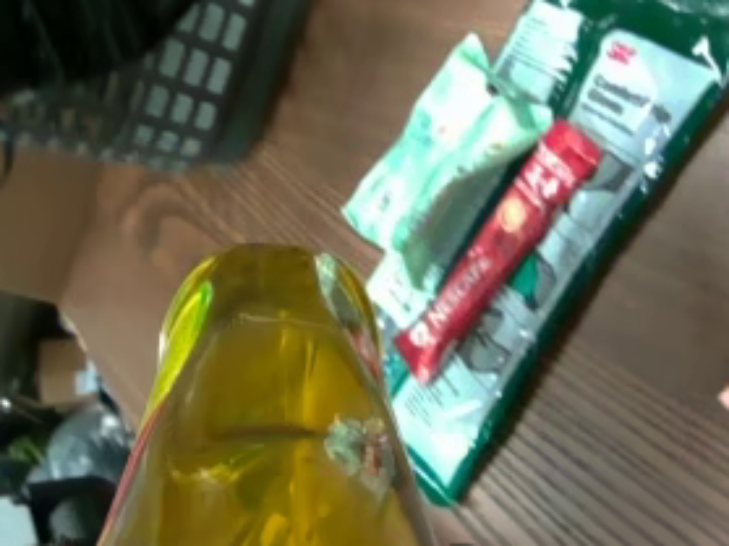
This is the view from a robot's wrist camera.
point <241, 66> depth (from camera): 68.2cm
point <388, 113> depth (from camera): 57.9cm
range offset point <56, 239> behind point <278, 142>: 30.8cm
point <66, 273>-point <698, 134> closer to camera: point <698, 134>
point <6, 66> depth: 33.7cm
